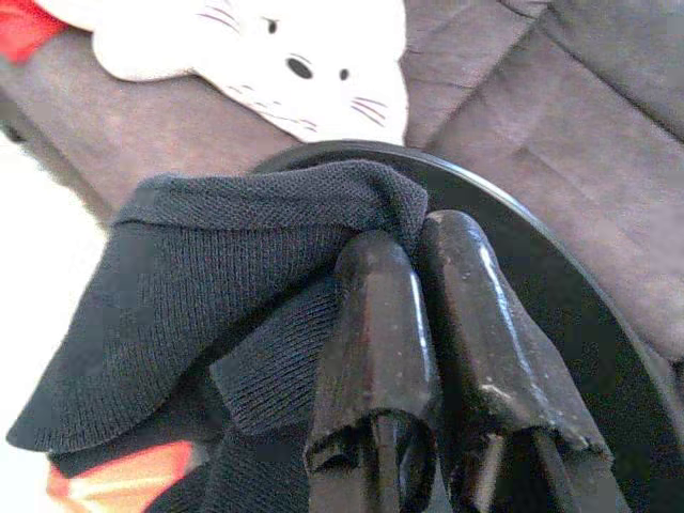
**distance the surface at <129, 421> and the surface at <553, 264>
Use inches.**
12.8 inches.

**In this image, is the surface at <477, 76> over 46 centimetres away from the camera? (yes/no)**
Yes.

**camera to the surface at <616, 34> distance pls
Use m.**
0.782 metres.

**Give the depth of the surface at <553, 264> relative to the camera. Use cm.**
34.2 centimetres.

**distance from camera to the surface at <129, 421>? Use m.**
0.102 metres.

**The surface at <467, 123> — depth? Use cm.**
87.7 centimetres.

